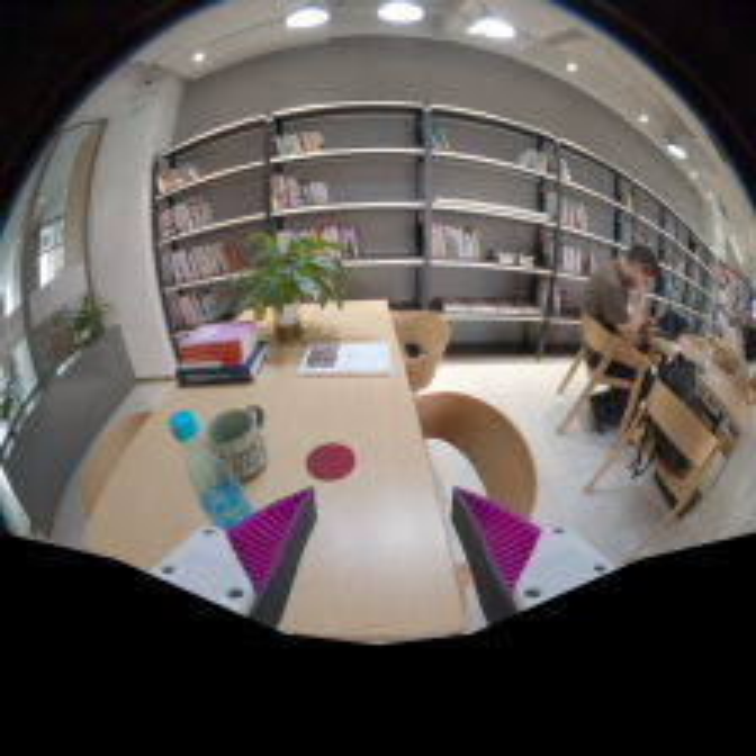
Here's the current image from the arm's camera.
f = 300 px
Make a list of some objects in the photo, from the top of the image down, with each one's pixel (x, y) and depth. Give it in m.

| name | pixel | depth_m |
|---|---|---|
| stacked book | [170, 180] | 1.473 |
| stacked book | [285, 190] | 1.703 |
| stacked book | [194, 214] | 1.703 |
| stacked book | [329, 234] | 1.925 |
| stacked book | [447, 241] | 1.974 |
| stacked book | [204, 261] | 1.927 |
| green potted plant | [275, 281] | 0.765 |
| stacked book | [194, 308] | 2.098 |
| wooden chair | [430, 329] | 1.226 |
| wooden chair | [609, 345] | 1.186 |
| stacked book | [224, 352] | 0.702 |
| white book | [322, 359] | 0.806 |
| ceramic mug | [234, 437] | 0.499 |
| wooden chair | [487, 440] | 0.650 |
| red round coaster | [325, 460] | 0.501 |
| clear water bottle | [221, 497] | 0.281 |

